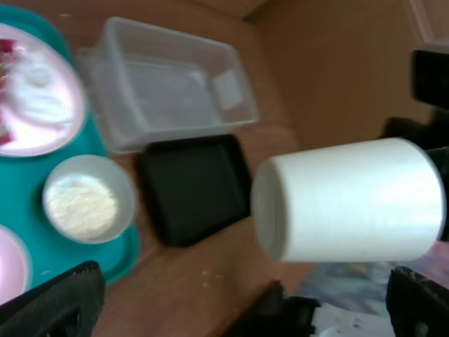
Q1. Is the plate @ (40,139) less than 30 cm away from the gripper tips or not?
A1. no

Q2. Estimate the left/right move needed to align the gripper with the pale grey-white bowl @ (96,167). (Unit: cm) Reply in plain English.
A2. Roughly 21.5 cm to the left for the pale grey-white bowl @ (96,167).

Q3. Along the gripper's pointing direction, would the pale grey-white bowl @ (96,167) lie beyond a 10 cm advance?
A3. yes

